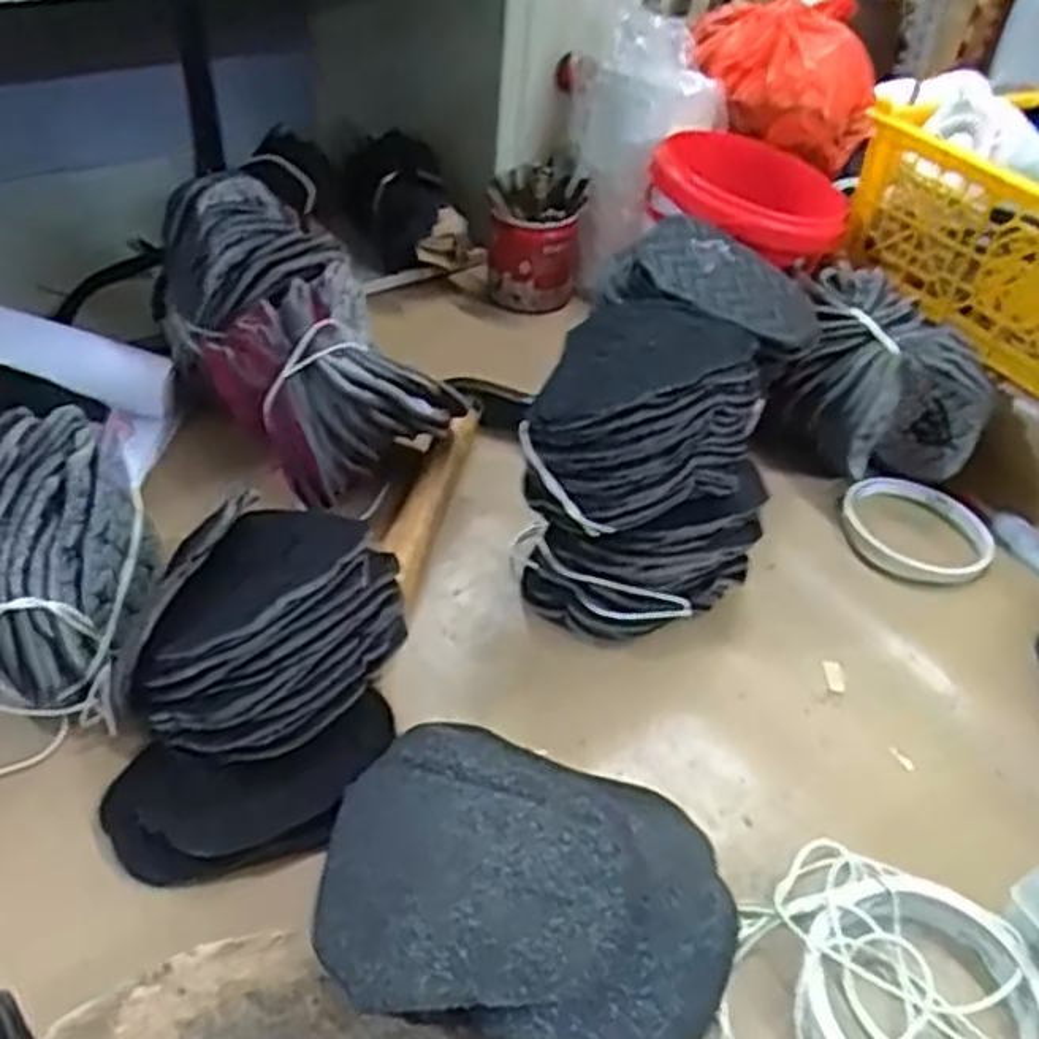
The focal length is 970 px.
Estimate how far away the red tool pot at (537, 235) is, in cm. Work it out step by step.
Edge pixels: (538, 161), (536, 314)
Physical size ≈ 11.4 cm
Size in pixels = √((538 - 536)² + (314 - 161)²) = 153 px
Depth = focal length · physical size / size in pixels = 970 · 11.4 / 153 = 72.3 cm
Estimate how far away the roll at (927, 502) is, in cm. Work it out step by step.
Edge pixels: (840, 508), (995, 557)
Physical size ≈ 9.5 cm
Size in pixels = √((995 - 840)² + (557 - 508)²) = 163 px
Depth = focal length · physical size / size in pixels = 970 · 9.5 / 163 = 56.5 cm
